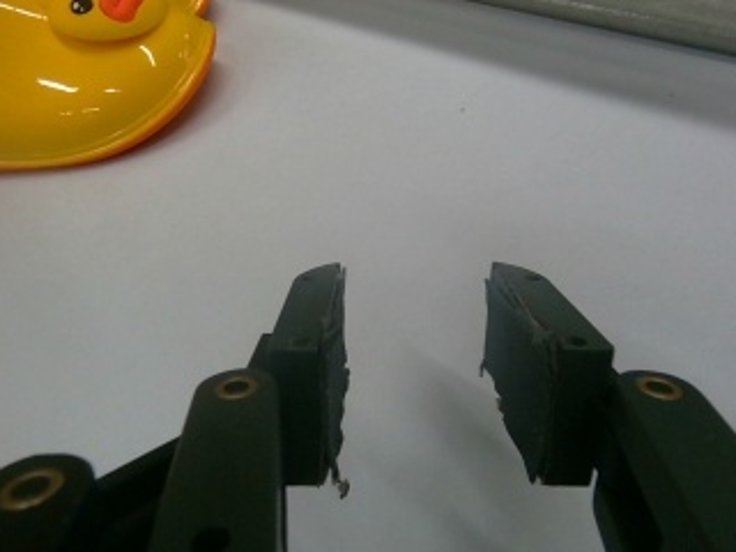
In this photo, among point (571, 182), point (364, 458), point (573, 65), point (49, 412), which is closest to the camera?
point (364, 458)

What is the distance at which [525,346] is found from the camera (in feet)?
0.260

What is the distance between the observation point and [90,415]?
0.144 metres

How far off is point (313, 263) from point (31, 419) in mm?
95

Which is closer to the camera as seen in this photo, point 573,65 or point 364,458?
point 364,458

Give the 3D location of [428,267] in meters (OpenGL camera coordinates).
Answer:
(0.019, 0.003, -0.156)

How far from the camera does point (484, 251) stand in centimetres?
15.6

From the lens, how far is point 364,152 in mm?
193

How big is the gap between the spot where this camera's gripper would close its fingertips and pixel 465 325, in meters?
0.035

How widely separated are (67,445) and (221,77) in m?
0.180

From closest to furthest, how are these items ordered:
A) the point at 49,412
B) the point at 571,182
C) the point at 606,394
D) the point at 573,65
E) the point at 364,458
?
the point at 606,394 → the point at 364,458 → the point at 49,412 → the point at 571,182 → the point at 573,65

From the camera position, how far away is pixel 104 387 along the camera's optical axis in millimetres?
149

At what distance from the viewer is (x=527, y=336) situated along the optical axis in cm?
7.8

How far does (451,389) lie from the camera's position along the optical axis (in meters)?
0.131

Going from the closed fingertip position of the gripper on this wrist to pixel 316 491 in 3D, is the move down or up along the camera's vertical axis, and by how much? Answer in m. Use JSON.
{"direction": "down", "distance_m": 0.046}

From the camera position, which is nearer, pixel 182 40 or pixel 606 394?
pixel 606 394

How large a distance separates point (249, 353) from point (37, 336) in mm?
76

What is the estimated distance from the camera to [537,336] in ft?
0.244

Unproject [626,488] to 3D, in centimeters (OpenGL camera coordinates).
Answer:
(3.3, -2.7, -6.3)

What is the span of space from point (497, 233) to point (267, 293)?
0.249ft

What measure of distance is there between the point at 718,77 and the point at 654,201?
0.241ft

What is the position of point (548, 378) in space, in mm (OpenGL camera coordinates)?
(26, -15, -71)

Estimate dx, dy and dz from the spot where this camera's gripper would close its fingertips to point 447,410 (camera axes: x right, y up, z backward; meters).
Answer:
(0.010, -0.028, -0.015)

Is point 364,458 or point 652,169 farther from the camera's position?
point 652,169

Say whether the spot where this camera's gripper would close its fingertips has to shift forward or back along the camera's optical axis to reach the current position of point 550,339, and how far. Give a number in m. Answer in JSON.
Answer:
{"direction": "back", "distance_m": 0.040}

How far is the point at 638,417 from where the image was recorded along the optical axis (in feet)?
0.202
